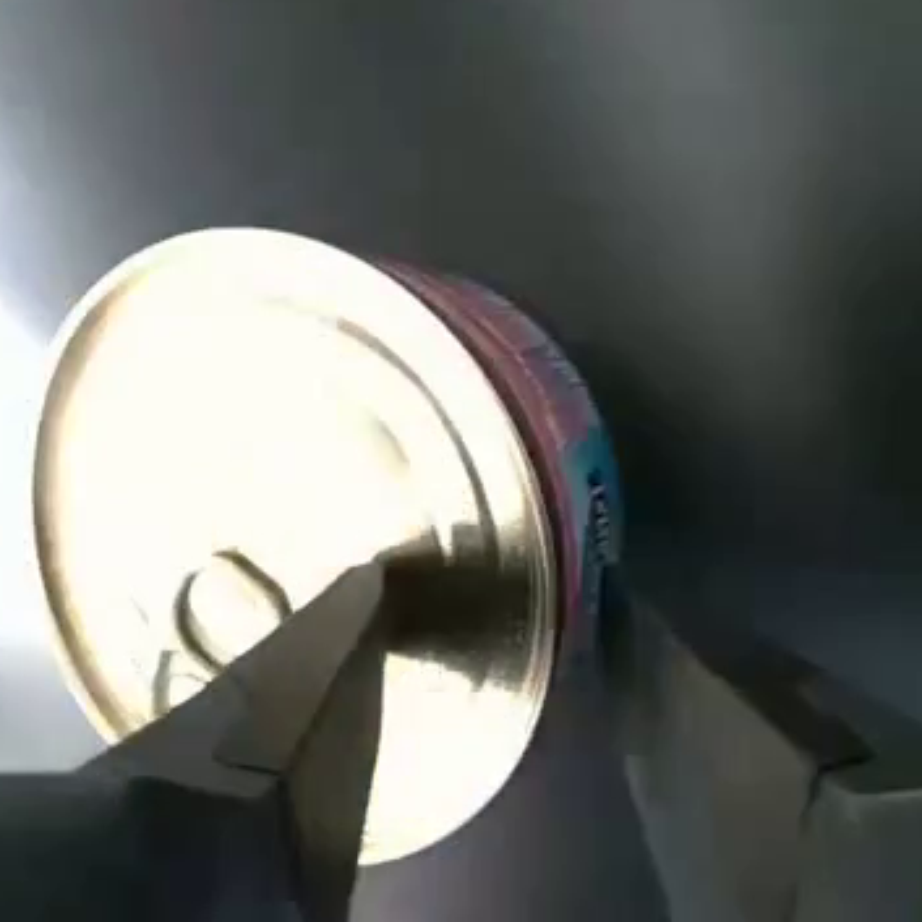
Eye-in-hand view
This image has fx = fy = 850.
what correction lines the end effector up with the gold-lidded tin located at column 304, row 528? horizontal and vertical
Report lengths in cm.
left: 2.5, then up: 1.3
